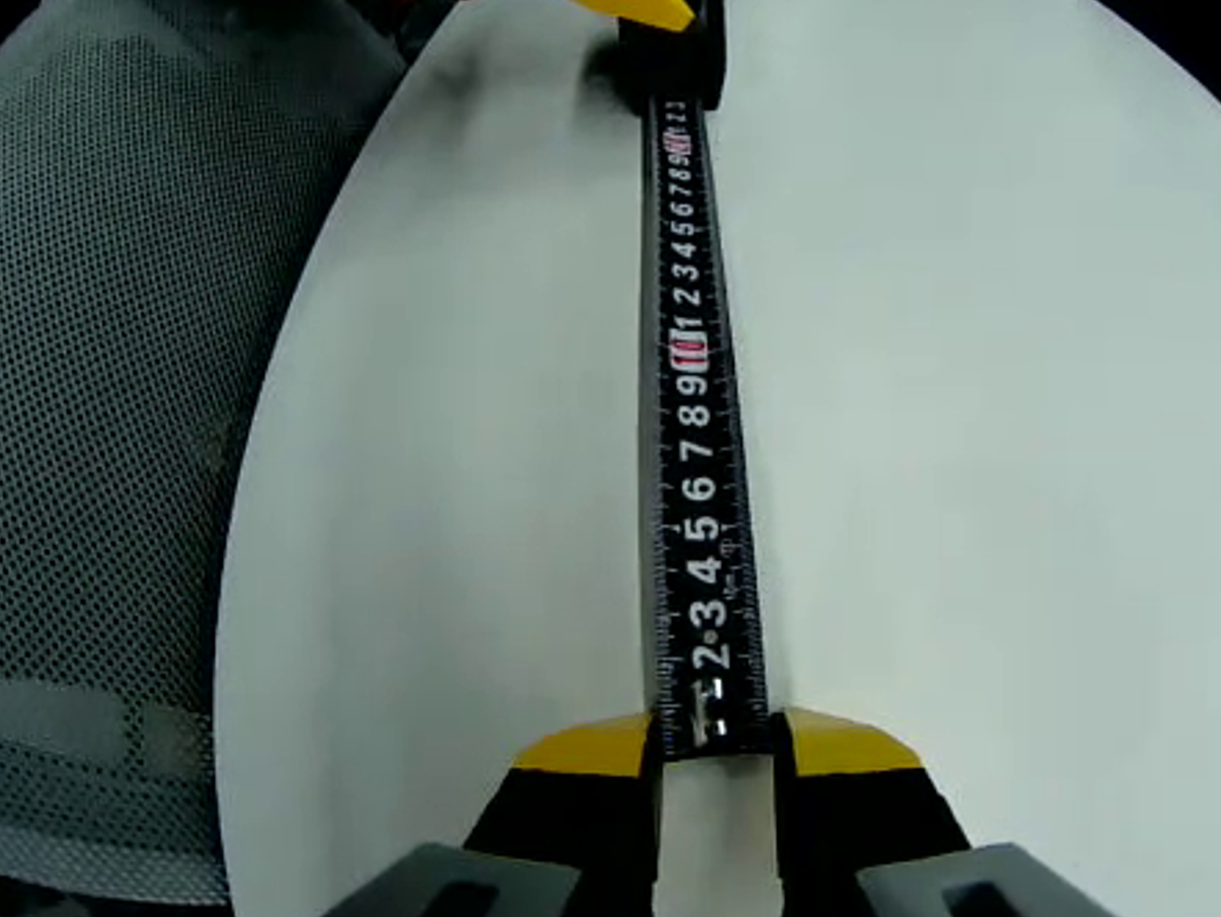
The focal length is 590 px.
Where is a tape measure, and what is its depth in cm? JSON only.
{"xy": [711, 686], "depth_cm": 11.7}
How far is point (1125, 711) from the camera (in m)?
0.12
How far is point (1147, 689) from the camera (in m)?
0.12
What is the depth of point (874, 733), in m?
0.09
